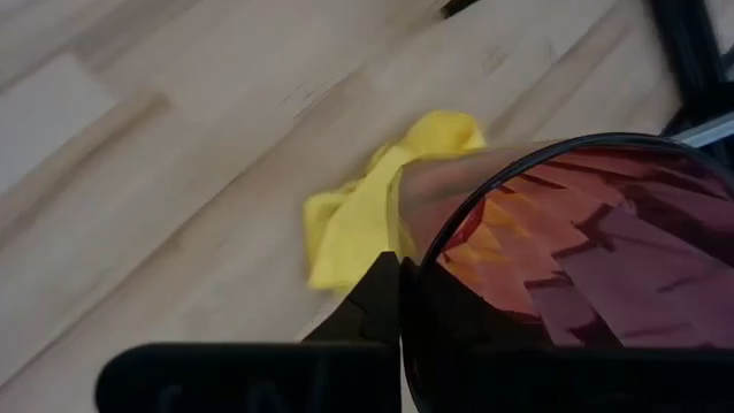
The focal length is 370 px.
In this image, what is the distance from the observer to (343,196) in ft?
1.066

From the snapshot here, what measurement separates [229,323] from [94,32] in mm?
239

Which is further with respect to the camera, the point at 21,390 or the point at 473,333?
the point at 21,390

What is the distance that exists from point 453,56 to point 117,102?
0.969 feet

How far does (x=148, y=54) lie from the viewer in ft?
0.887

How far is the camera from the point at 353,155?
34.4 centimetres

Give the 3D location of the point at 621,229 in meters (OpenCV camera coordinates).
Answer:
(0.084, 0.008, 0.122)

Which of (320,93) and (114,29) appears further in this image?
(320,93)

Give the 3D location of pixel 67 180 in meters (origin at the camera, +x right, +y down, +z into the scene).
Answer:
(-0.211, -0.019, 0.261)

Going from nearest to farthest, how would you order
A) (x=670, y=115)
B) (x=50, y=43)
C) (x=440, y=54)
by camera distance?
1. (x=50, y=43)
2. (x=440, y=54)
3. (x=670, y=115)

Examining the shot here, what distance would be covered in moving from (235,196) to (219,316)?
0.341 feet

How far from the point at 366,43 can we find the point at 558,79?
24.4 centimetres

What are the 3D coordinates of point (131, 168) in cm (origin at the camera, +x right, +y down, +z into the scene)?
(-17.4, -2.8, 27.5)

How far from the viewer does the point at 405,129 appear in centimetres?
36.1

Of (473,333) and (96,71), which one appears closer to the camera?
(473,333)

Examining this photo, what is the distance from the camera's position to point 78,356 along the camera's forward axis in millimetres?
278

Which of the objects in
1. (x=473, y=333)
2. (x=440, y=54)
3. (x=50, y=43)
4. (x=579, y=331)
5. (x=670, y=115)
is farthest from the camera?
(x=670, y=115)

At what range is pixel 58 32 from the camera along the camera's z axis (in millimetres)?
249

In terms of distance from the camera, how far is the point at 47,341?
26.9 centimetres

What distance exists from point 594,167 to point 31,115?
0.328m

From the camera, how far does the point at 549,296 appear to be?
13.0 cm

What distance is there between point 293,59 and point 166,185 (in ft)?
0.473

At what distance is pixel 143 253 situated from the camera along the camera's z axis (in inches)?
11.25
